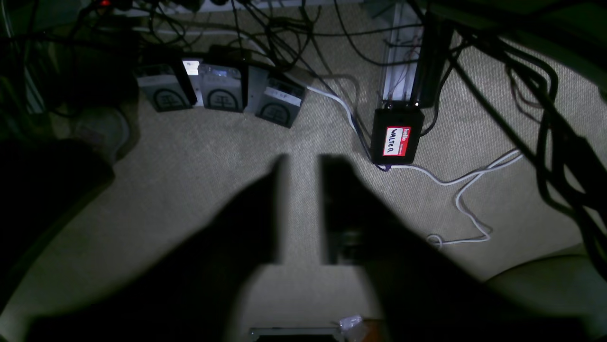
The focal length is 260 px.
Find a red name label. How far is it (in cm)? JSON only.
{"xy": [398, 140], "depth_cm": 55.7}
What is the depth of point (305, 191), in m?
0.723
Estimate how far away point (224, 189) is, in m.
0.732
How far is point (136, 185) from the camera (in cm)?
73.6
